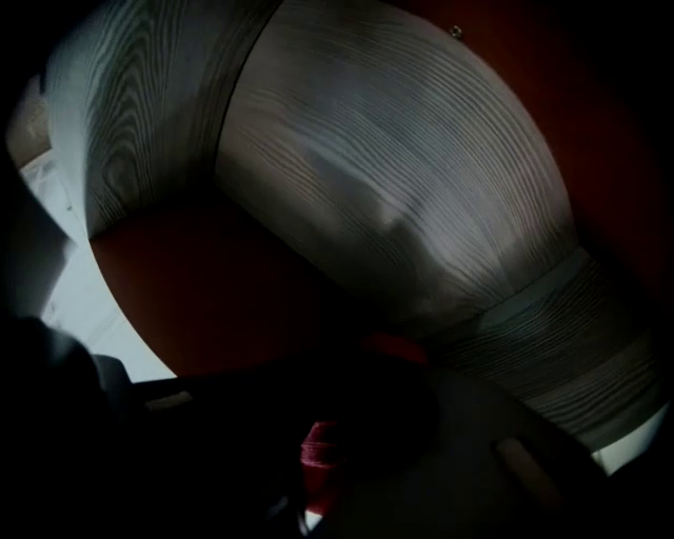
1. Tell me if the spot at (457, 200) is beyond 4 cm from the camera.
yes
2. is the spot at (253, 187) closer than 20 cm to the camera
yes
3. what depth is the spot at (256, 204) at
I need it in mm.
131
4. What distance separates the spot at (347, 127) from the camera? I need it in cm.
7.8
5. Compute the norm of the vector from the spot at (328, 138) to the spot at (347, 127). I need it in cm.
1.4
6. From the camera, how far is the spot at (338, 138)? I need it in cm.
8.3
